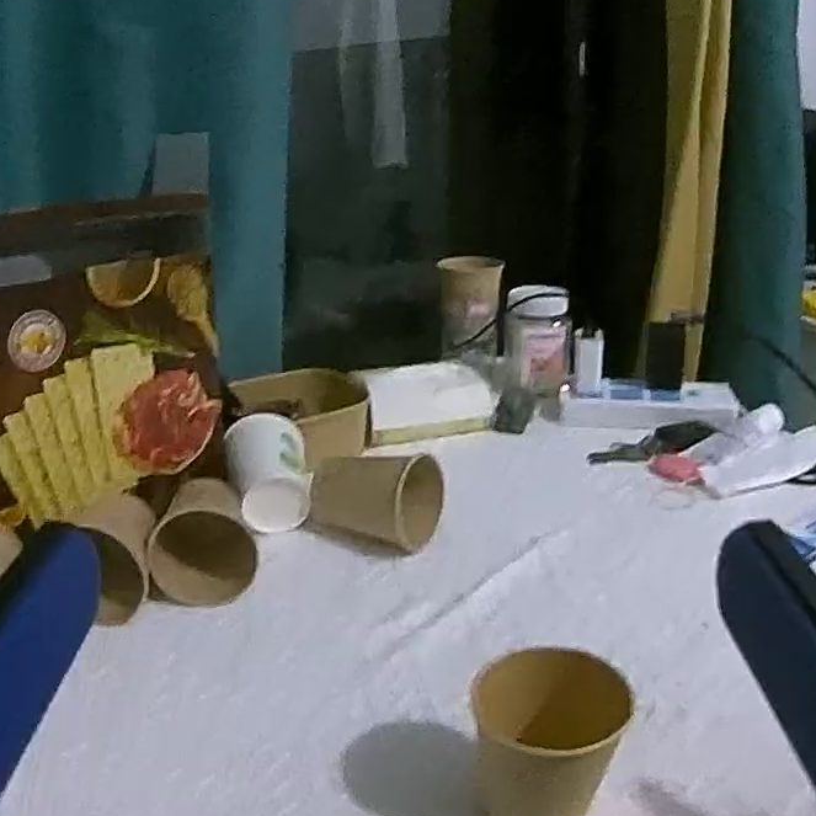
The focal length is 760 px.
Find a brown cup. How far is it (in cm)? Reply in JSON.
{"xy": [389, 495], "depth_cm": 52.3}
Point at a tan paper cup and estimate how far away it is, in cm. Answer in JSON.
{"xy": [553, 712], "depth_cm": 32.2}
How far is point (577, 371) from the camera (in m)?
0.779
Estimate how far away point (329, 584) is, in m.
0.504
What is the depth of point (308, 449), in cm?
65.5
